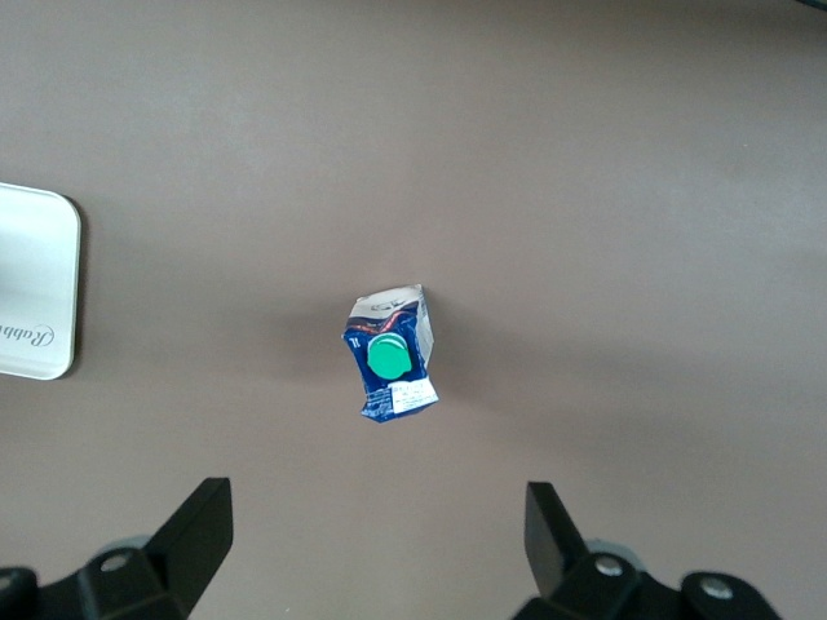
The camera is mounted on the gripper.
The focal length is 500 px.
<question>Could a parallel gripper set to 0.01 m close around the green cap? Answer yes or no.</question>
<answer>no</answer>
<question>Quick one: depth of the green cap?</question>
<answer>roughly 0.380 m</answer>
